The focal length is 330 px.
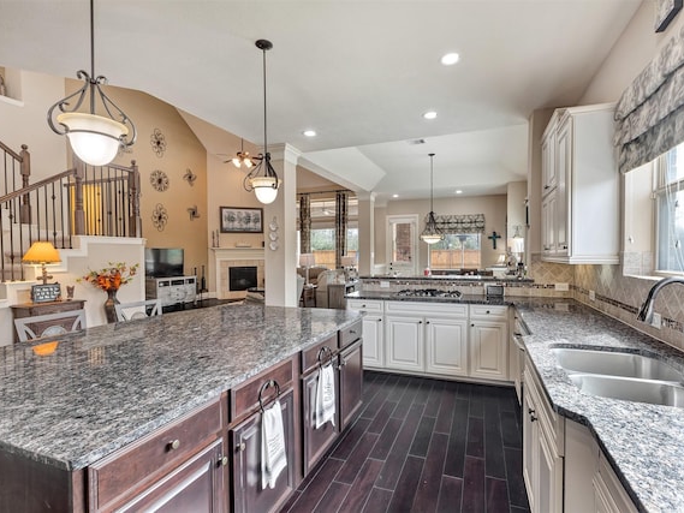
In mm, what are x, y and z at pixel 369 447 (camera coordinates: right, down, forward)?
(207, 1408, 2413)

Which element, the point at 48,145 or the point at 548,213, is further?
the point at 48,145

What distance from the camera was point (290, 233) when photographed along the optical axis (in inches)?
176

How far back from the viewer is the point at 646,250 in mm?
2023

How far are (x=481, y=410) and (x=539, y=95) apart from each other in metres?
2.93

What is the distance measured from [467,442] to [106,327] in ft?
8.83

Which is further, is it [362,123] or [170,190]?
[170,190]

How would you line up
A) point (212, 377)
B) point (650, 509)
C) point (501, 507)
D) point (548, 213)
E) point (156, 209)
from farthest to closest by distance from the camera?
point (156, 209) > point (548, 213) > point (501, 507) > point (212, 377) > point (650, 509)

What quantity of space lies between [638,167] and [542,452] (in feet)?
5.73

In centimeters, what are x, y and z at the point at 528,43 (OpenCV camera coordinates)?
(130, -148, 224)

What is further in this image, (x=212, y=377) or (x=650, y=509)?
(x=212, y=377)

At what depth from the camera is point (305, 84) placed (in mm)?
2858

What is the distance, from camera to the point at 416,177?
7364mm

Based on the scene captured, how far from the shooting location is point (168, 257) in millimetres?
8347

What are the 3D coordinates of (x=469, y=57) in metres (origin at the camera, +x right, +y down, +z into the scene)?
(0.95, -1.48, 2.41)

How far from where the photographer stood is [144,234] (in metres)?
8.30

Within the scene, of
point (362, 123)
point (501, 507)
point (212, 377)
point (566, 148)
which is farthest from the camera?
point (362, 123)

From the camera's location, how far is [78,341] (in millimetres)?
1875

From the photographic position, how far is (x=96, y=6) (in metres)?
1.99

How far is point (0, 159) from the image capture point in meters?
4.92

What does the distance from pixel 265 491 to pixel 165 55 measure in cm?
291

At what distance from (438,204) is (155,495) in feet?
31.0

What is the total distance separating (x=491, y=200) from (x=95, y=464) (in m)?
9.69
